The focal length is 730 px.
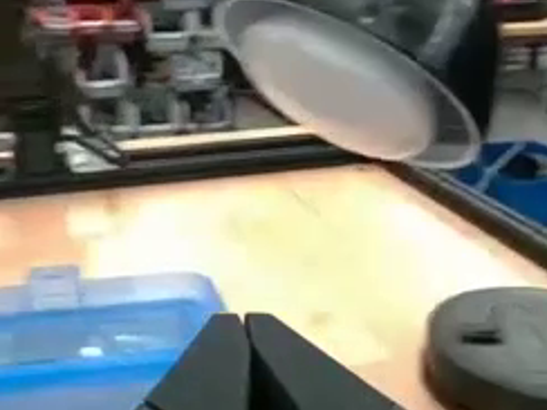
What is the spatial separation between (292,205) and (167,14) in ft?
5.879

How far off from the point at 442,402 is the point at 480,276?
0.596 feet

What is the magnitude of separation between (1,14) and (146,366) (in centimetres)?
38.9

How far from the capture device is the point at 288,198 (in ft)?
2.354

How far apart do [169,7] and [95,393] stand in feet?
6.792

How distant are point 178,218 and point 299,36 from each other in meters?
0.477

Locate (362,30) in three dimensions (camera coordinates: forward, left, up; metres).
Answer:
(0.204, -0.023, 0.047)

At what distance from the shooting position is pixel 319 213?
678 millimetres

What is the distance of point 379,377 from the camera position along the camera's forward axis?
0.414 metres

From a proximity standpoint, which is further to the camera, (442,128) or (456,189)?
(456,189)

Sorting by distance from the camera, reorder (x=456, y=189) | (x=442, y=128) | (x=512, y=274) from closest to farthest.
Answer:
(x=442, y=128), (x=512, y=274), (x=456, y=189)

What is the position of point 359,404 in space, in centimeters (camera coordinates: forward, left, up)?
(7.5, -0.8, -2.0)

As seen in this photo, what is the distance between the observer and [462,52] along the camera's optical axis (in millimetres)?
210

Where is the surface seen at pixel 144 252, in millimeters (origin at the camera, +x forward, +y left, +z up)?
(605, 109, -39)

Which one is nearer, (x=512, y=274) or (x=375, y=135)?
(x=375, y=135)

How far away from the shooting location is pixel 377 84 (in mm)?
213

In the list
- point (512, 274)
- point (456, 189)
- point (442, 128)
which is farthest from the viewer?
point (456, 189)

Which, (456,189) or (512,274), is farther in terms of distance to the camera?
(456,189)

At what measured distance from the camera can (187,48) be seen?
2.340 meters

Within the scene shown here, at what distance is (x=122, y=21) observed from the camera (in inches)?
92.35

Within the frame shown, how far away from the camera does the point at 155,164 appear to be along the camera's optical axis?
0.765 m

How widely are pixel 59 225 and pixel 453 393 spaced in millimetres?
403

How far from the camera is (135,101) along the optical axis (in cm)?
248.3
